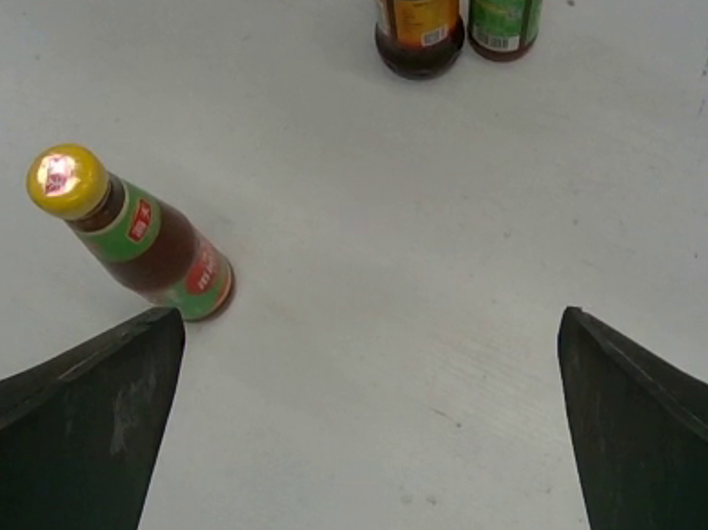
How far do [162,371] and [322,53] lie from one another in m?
0.45

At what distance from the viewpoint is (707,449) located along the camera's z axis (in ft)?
0.26

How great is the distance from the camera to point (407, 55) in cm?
49.8

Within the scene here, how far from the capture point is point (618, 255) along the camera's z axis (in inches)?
18.46

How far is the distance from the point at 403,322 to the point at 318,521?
0.445 feet

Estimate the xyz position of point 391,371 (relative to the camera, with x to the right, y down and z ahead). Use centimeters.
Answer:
(2.5, 6.9, 46.6)

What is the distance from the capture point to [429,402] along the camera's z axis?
1.497 feet

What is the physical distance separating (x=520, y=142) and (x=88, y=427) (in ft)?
1.44

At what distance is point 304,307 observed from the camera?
1.596 feet

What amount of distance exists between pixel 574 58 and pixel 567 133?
0.206ft

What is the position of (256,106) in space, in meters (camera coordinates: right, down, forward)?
(-0.073, -0.120, 0.539)

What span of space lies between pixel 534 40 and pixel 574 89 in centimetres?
5.1

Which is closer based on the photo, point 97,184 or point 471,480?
point 97,184

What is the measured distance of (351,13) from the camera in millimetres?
554

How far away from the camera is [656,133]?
1.613 ft

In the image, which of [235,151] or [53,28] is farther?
[53,28]

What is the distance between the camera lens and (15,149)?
0.55 m

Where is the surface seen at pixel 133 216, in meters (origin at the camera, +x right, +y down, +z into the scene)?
(-0.109, -0.024, 0.358)

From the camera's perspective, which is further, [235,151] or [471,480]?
[235,151]

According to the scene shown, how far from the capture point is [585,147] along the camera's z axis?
19.50 inches

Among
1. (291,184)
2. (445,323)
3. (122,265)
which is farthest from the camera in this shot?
(291,184)

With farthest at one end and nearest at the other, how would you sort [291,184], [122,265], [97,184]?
[291,184], [122,265], [97,184]

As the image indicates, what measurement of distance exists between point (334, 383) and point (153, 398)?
1.104ft
